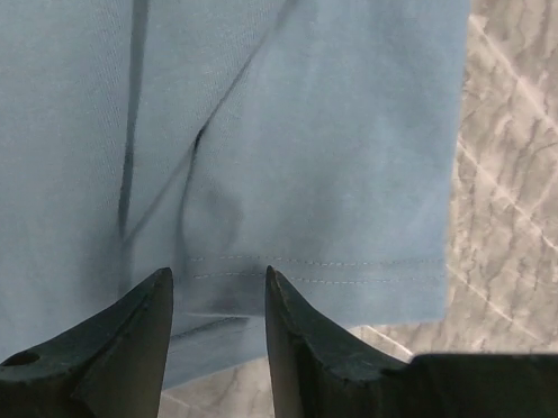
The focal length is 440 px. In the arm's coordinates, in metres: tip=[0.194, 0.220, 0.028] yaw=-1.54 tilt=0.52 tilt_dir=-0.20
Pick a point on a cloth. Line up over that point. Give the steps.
Cloth: at (87, 124)
Going straight down, the gripper lands at: (215, 270)
Error right in the image: about -0.036 m
Error up in the image: about 0.053 m
Image right, in the arm's axes = (cos(yaw), sin(yaw)) = (cos(-1.54), sin(-1.54)) = (0.031, -1.000)
Image up, in the arm's axes = (-sin(yaw), cos(yaw)) = (1.000, 0.031)
Move = error right * image right + error up * image up = -0.036 * (0.031, -1.000) + 0.053 * (1.000, 0.031) = (0.052, 0.038) m
Target = tip + move = (0.194, 0.220) + (0.052, 0.038) = (0.246, 0.258) m
Distance to move = sqrt(0.052^2 + 0.038^2) = 0.064 m
Lined up already (within 0.02 m)? 0.064 >= 0.02, so no
